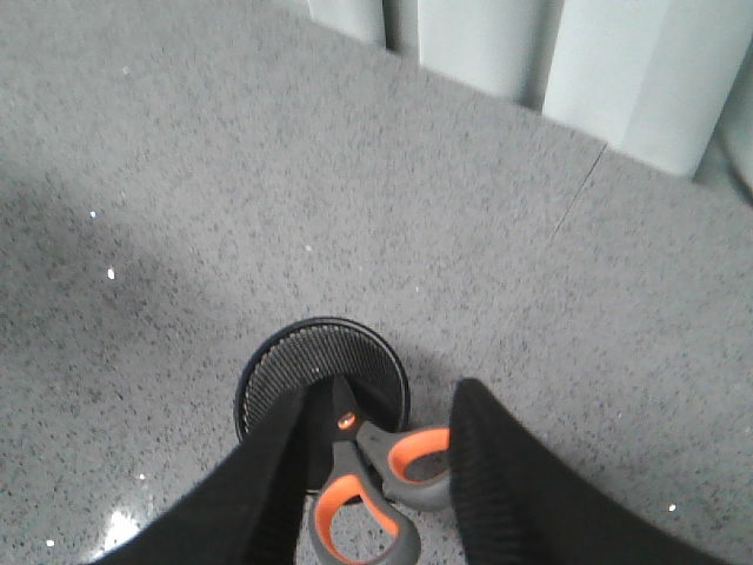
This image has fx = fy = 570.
| fingertip-to-bucket at <272, 383> distance | 209mm |
